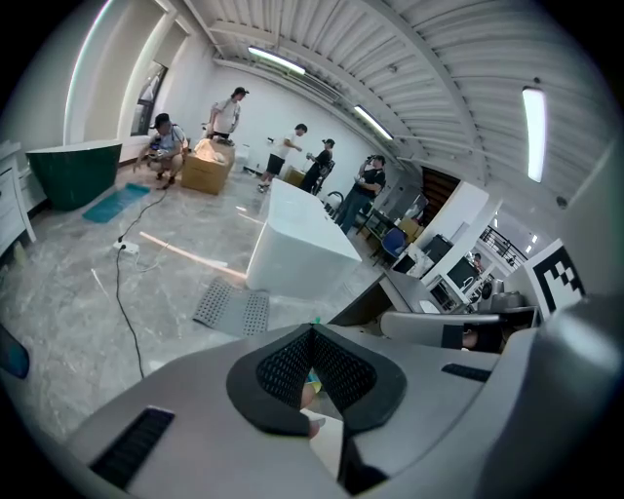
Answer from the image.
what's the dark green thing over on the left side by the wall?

a bathtub

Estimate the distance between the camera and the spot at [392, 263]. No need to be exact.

2.9 m.

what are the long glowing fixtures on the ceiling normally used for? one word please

lighting

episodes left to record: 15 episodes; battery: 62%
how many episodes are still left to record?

There are 15 episodes left to record.

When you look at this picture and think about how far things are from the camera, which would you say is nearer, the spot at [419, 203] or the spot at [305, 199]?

The spot at [305, 199].

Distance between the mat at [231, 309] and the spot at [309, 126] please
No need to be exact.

4.4 m.

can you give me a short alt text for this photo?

A fisheye view over a gripper shows several people standing and crouching in a white room with bathtubs and a cardboard box.

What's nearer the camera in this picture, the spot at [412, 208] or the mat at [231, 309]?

The mat at [231, 309].

